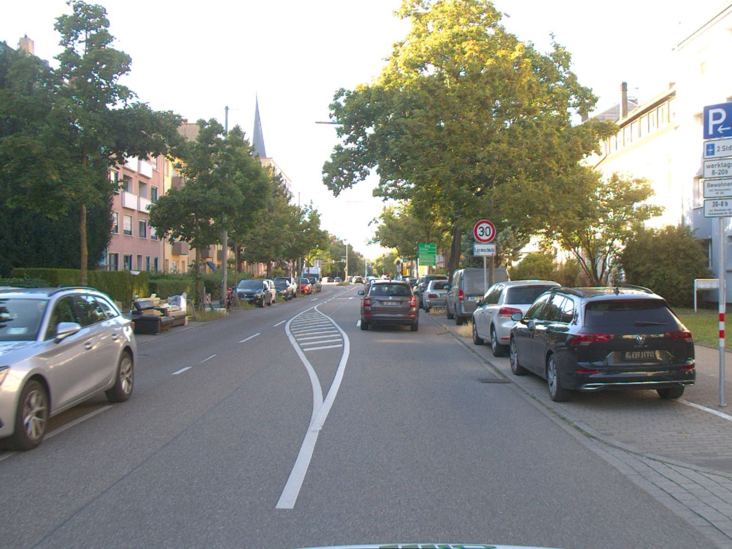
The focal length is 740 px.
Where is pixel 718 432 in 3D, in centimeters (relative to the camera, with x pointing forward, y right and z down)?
(742, 361, 154)

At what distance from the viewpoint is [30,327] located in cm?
932

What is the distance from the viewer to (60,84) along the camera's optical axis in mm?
17690

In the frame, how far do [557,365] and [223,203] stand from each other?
65.8ft

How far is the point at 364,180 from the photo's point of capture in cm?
2920

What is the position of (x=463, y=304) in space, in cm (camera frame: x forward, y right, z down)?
(2432, 324, 94)

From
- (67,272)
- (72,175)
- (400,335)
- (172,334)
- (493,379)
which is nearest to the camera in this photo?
(493,379)

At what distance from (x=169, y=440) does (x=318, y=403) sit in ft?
8.06

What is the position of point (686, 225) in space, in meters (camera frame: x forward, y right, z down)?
(31.55, 13.96, -2.03)

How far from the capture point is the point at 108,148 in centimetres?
1705

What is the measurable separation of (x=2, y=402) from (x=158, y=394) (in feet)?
11.1

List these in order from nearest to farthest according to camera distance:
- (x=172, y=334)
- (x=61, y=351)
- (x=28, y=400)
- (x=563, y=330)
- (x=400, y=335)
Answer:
(x=28, y=400), (x=61, y=351), (x=563, y=330), (x=400, y=335), (x=172, y=334)

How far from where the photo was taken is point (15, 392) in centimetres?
699

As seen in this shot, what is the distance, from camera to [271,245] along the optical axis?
4953 cm

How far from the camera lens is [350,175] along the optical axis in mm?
29287

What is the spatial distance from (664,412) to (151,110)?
13.6m

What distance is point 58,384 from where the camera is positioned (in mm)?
7554

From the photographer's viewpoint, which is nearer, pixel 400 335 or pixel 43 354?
pixel 43 354

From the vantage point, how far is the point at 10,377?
7.11 metres

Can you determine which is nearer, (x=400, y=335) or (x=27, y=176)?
(x=27, y=176)

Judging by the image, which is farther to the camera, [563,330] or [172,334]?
[172,334]

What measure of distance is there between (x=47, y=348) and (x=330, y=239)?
69.6 meters

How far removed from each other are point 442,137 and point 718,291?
1665 centimetres
